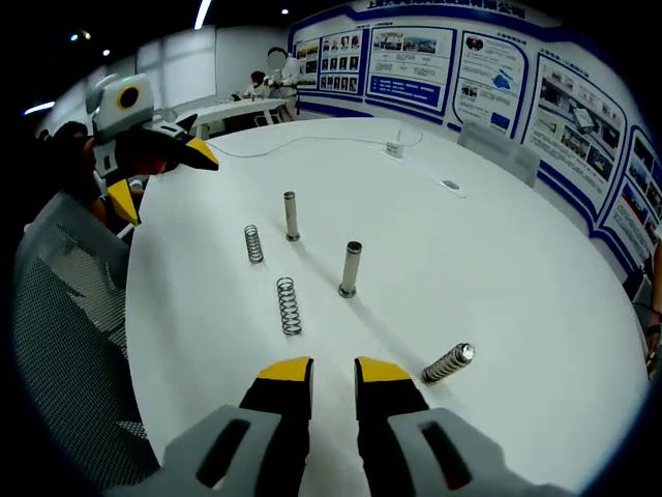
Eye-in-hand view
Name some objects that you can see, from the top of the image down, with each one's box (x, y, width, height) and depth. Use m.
1. white desk: [178, 98, 107, 40], 1.496 m
2. white desk: [126, 119, 522, 377], 0.237 m
3. white power adapter: [385, 130, 18, 28], 0.471 m
4. metal pin: [283, 192, 17, 49], 0.243 m
5. metal spring: [244, 225, 20, 39], 0.233 m
6. metal pin: [338, 241, 24, 57], 0.192 m
7. metal spring: [276, 276, 26, 59], 0.177 m
8. metal pin: [421, 343, 54, 41], 0.105 m

